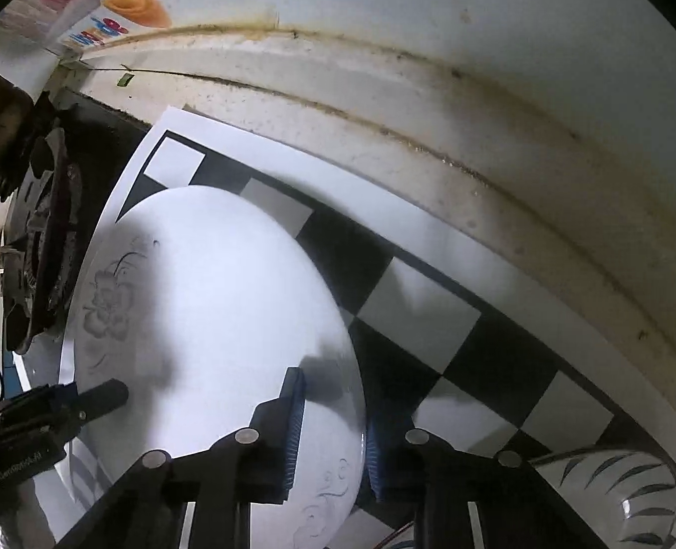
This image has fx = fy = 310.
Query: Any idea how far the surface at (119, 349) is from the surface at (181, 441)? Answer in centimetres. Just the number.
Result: 7.7
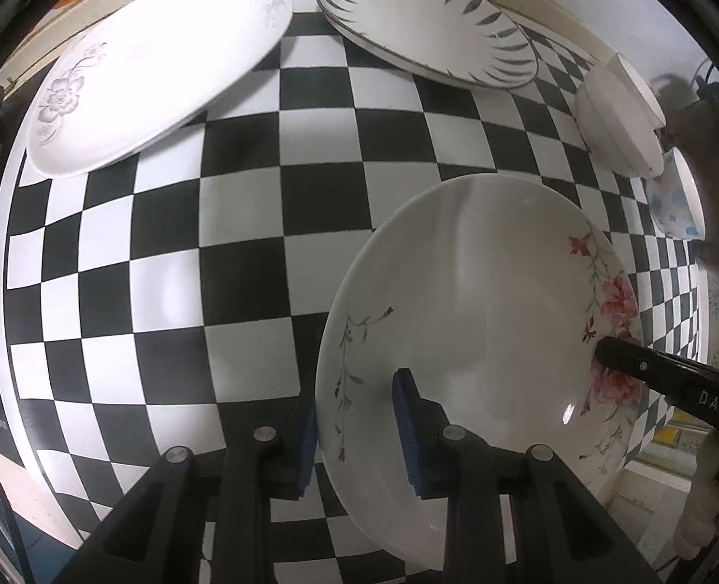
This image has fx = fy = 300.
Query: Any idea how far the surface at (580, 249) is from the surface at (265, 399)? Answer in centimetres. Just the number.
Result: 19.3
